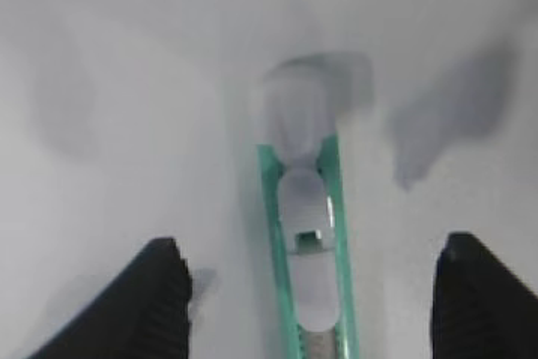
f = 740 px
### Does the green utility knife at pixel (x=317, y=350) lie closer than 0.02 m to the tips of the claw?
no

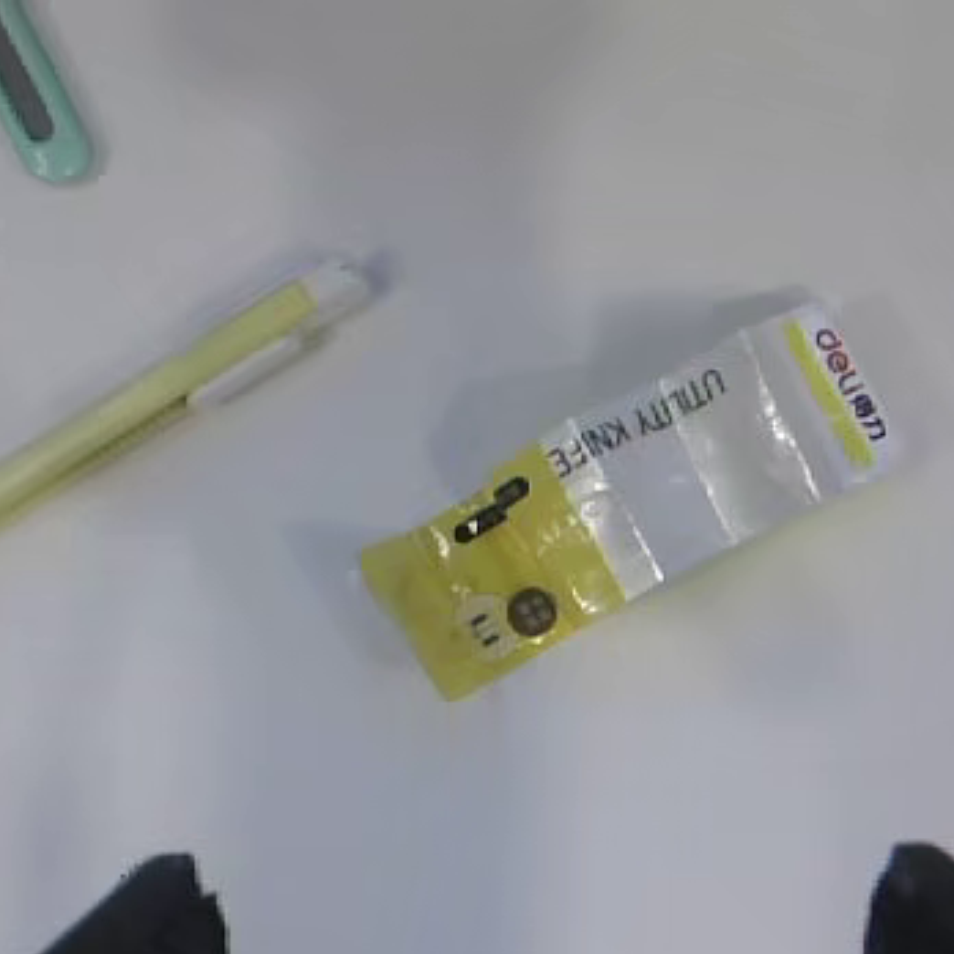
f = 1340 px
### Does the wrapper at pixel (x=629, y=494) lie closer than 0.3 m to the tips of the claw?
yes

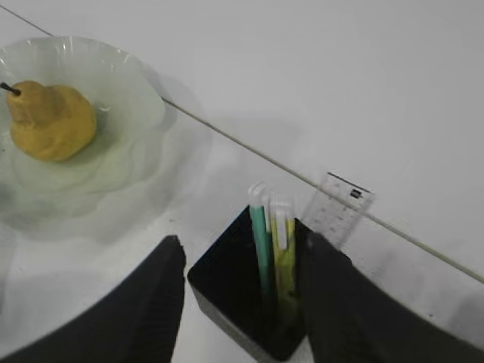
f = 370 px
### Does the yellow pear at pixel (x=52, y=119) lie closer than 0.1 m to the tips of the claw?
no

